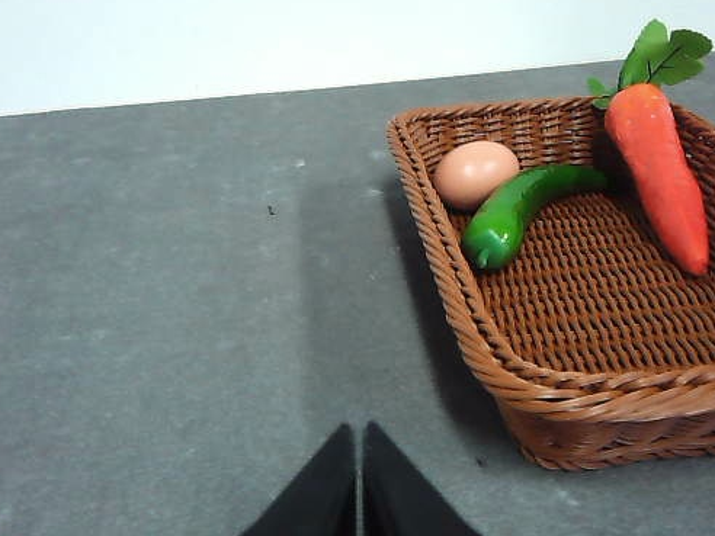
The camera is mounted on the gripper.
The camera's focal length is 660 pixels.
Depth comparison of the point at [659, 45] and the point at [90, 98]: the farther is the point at [90, 98].
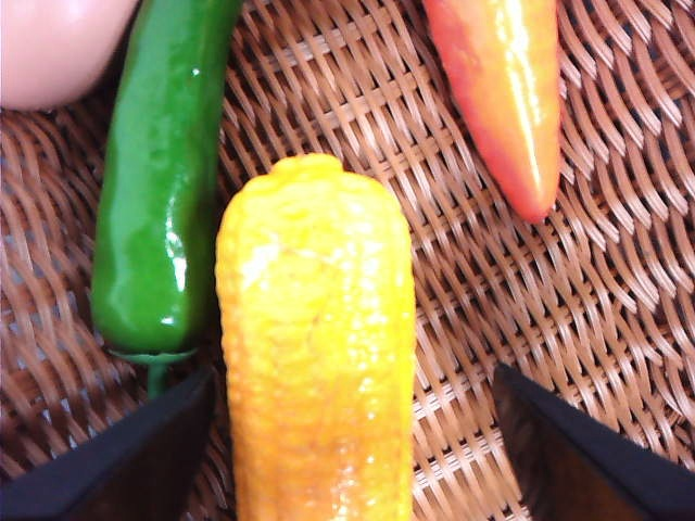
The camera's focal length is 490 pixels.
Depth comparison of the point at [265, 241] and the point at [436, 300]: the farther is the point at [436, 300].
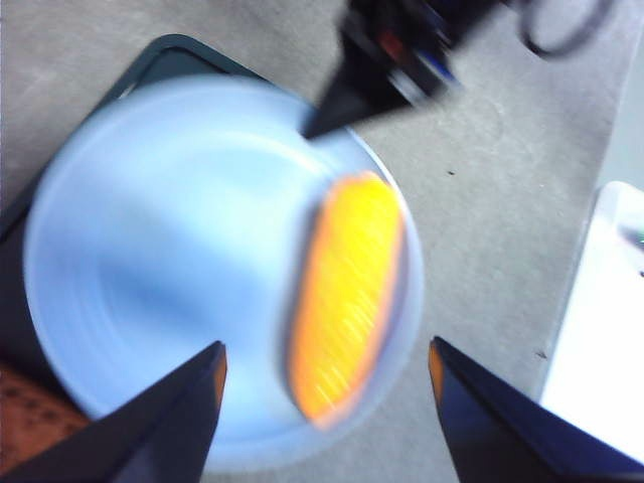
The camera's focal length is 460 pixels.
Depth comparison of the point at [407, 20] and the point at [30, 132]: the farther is the point at [30, 132].
